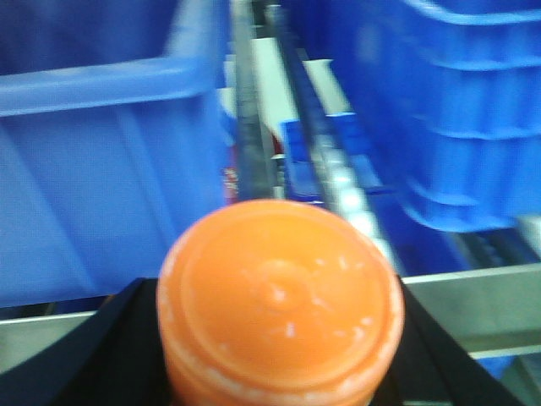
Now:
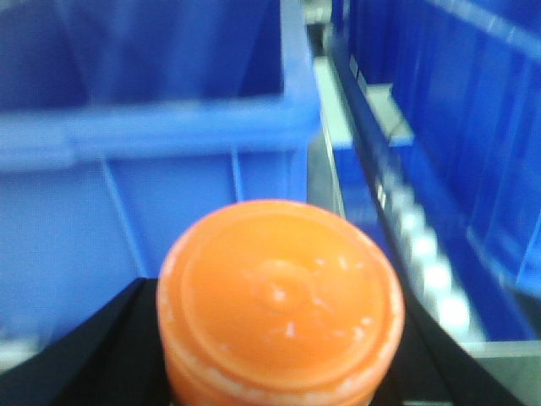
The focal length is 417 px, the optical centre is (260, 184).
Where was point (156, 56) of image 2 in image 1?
[90, 35]
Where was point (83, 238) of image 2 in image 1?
out of view
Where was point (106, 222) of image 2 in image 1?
[14, 190]
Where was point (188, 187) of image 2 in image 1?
[88, 149]
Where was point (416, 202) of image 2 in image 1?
[343, 163]
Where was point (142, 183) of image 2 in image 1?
[42, 148]
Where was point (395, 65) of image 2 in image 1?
[328, 35]
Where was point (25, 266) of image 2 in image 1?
out of view
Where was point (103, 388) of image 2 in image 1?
on the gripper
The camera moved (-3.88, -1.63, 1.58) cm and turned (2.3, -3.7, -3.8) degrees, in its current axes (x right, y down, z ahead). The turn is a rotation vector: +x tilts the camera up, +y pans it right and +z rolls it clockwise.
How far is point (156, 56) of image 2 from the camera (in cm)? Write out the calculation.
In image 1: (90, 35)
Lens distortion: small
With the camera's turn undone = (90, 35) rotated by (-2.3, 3.7, 3.8) degrees = (132, 47)
Disparity in x = 132 - 156 = -24 px
Pixels from centre = 132 - 260 = -128 px
Depth = (focal length * move right - pixels from centre * move ahead) / disparity = (417 * (-3.88) - (-128) * 1.58) / (-24) = (-1617.96 - (-202.24)) / (-24) = -1415.72 / (-24) = 59.0 cm
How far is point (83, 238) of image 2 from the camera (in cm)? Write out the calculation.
In image 1: out of view, so can't triangulate
Depth ~ 23.9 cm
